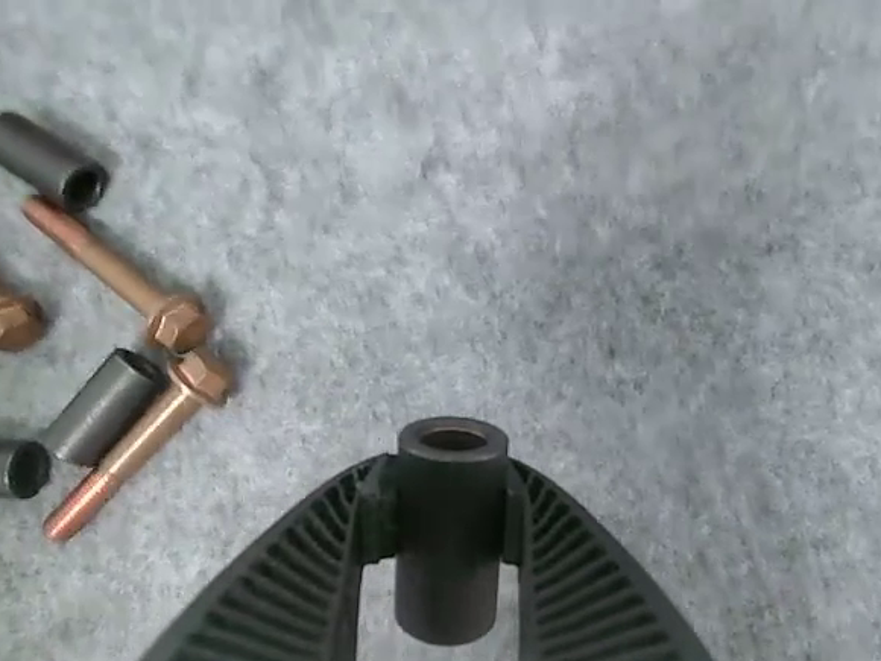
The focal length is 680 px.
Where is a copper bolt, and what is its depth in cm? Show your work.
Position in the image: (199, 379)
Edges: (48, 515), (220, 363)
Size in the image = sqrt((220 - 48)^2 + (515 - 363)^2) = 230 px
Real size ≈ 7.3 cm
Distance = focal length * real size / size in the image = 680 * 7.3 / 230 = 21.6 cm
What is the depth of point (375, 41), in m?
0.23
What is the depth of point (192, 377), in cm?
20.5
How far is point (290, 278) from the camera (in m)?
0.22
